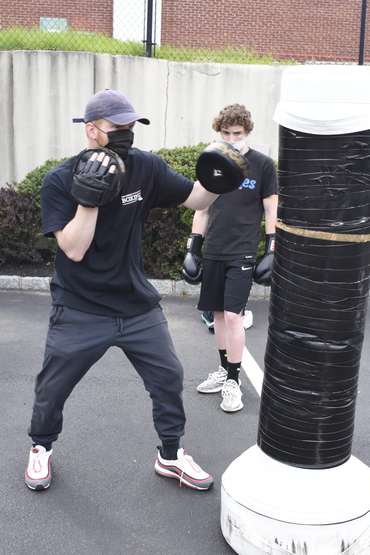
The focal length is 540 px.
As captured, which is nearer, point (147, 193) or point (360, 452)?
point (147, 193)

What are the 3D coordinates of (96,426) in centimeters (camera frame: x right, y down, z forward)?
(-60, 101, 367)

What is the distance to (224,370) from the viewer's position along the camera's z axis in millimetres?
4321

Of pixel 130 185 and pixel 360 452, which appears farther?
pixel 360 452

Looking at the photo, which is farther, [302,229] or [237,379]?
[237,379]

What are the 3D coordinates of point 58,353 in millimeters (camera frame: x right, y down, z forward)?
(-642, 384, 2743)

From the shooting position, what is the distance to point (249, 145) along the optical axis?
26.9 ft

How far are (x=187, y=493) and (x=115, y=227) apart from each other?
59.9 inches

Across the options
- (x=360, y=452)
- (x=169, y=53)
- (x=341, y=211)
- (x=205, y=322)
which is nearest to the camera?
(x=341, y=211)

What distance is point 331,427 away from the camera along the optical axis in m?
2.42

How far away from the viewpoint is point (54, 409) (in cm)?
288

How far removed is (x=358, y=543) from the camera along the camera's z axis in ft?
7.72

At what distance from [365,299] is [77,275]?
1.41 m

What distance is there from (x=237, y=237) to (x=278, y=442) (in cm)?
179

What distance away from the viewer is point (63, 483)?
9.97 feet

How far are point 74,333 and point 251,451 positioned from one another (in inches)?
42.4

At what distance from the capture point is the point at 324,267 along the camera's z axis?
2.30 metres

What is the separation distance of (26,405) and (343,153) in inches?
113

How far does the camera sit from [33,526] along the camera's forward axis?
267cm

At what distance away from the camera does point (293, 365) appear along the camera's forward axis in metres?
2.42

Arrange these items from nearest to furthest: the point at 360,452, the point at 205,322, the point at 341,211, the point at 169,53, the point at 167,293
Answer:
the point at 341,211, the point at 360,452, the point at 205,322, the point at 167,293, the point at 169,53

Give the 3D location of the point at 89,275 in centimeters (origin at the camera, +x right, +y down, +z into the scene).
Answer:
(-49, -1, 275)

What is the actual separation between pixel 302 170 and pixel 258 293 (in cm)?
469
